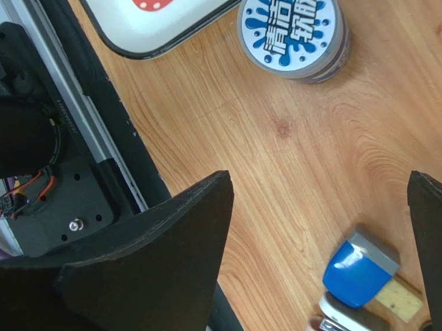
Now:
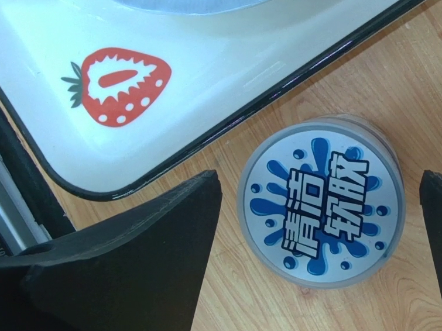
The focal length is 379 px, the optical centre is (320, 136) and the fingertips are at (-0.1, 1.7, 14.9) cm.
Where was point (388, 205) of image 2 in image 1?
[329, 19]
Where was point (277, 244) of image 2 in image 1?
[261, 47]
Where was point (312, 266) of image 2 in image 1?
[282, 60]
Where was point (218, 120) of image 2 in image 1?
[225, 0]
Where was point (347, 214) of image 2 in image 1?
[304, 25]
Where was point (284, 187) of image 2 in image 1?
[266, 10]
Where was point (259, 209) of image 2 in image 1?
[250, 25]
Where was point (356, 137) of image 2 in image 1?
out of view
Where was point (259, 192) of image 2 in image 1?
[251, 14]
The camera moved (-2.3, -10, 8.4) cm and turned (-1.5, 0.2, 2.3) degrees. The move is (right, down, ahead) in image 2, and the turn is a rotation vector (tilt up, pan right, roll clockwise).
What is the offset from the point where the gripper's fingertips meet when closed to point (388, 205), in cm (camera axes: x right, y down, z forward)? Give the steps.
In image 1: (329, 19)
Lens distortion: small
With the camera's turn undone = (329, 19) rotated by (1.5, -0.2, -2.3) degrees = (323, 8)
Parallax in y = 8 − 205 = -197 px
Pixels from centre = 8 − 136 = -128 px
Depth = (focal length × move down − pixels from centre × move ahead) ÷ parallax = (379 × (-10) − (-128) × 8.4) ÷ (-197) = (-3790 − (-1075.2)) ÷ (-197) = -2714.8 ÷ (-197) = 13.8 cm
Right of the camera = (x − centre x) × depth ÷ focal length = (388 − 320) × 13.8 ÷ 379 = 2.5 cm
Down from the camera = (y − centre y) × depth ÷ focal length = (205 − 136) × 13.8 ÷ 379 = 2.5 cm
Offset = (right, down, depth) − fingertips = (2.5, 2.5, 13.8) − (-0.1, 1.7, 14.9) = (2.6, 0.8, -1.1) cm
Is that point where the fingertips would close? maybe
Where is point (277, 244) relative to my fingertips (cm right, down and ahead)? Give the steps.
In image 1: (261, 47)
Lens distortion: small
With the camera's turn undone = (261, 47) rotated by (1.5, -0.2, -2.3) degrees = (256, 39)
Parallax in y = 39 − 244 = -205 px
Pixels from centre = 39 − 136 = -97 px
Depth = (focal length × move down − pixels from centre × move ahead) ÷ parallax = (379 × (-10) − (-97) × 8.4) ÷ (-205) = (-3790 − (-814.8)) ÷ (-205) = -2975.2 ÷ (-205) = 14.5 cm
Right of the camera = (x − centre x) × depth ÷ focal length = (277 − 320) × 14.5 ÷ 379 = -1.6 cm
Down from the camera = (y − centre y) × depth ÷ focal length = (244 − 136) × 14.5 ÷ 379 = 4.1 cm
Offset = (right, down, depth) − fingertips = (-1.6, 4.1, 14.5) − (-0.1, 1.7, 14.9) = (-1.5, 2.4, -0.4) cm
Is that point where the fingertips would close? maybe
